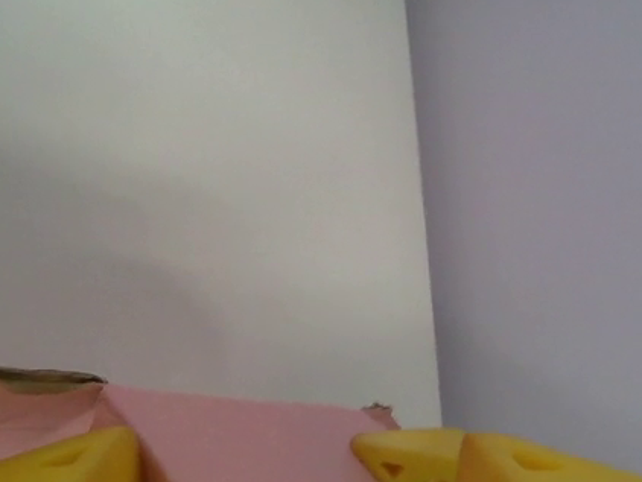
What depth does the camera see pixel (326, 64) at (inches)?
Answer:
Pixel (326, 64) sits about 19 in away.
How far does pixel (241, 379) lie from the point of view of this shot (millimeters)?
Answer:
It's about 332 mm away.
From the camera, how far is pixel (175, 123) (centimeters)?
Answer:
It's about 31 cm away.
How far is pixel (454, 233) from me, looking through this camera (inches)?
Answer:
Looks like 29 in.
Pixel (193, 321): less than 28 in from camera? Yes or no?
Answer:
yes
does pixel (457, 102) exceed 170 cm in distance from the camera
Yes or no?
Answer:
no
